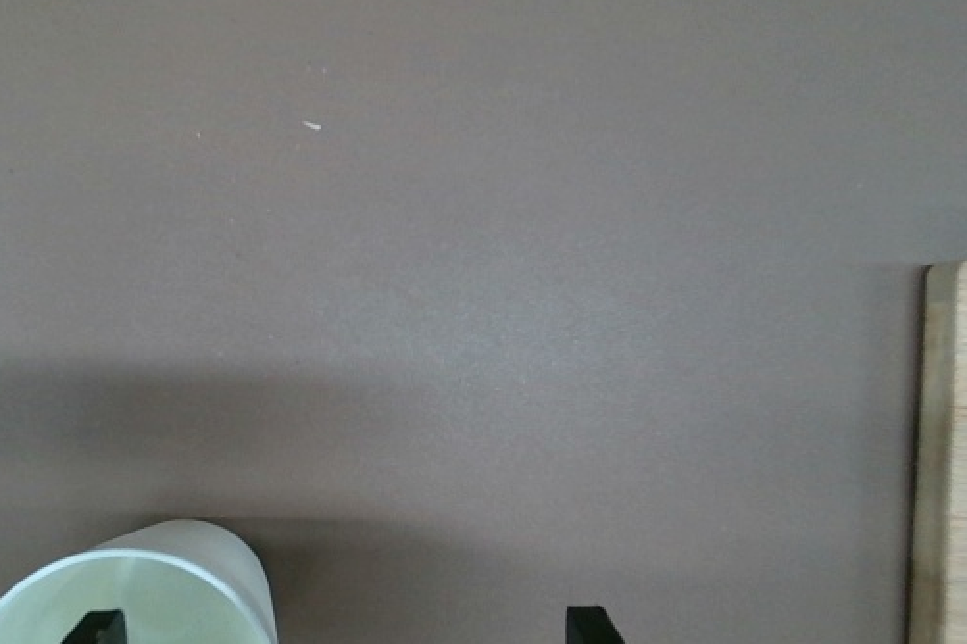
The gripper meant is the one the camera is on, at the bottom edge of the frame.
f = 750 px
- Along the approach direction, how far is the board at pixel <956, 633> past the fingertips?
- 3.3 in
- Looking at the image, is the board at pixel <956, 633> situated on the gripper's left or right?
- right
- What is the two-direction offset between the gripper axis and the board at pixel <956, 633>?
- right: 8.1 in, down: 1.9 in
